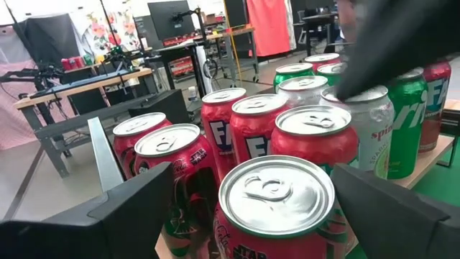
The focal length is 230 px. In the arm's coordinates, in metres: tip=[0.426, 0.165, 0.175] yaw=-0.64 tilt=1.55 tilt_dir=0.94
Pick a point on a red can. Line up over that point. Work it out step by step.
Red can: pixel (277, 208)
Where the gripper would land: (254, 181)
Offset right in the picture ≈ 0.008 m
Offset up in the picture ≈ -0.015 m
Picture right, in the arm's axes = (cos(yaw), sin(yaw)) = (cos(-0.64), sin(-0.64)) = (0.802, -0.597)
Picture up, in the arm's axes = (-sin(yaw), cos(yaw)) = (0.597, 0.802)
Move = offset right × picture right + offset up × picture up = 0.008 × (0.802, -0.597) + (-0.015) × (0.597, 0.802) = (-0.003, -0.017) m
Target = tip + move = (0.426, 0.165) + (-0.003, -0.017) = (0.423, 0.148) m
Length of the move = √((-0.003)² + (-0.017)²) = 0.017 m
Lined up before moving (within 0.02 m)? 0.017 < 0.02, so yes
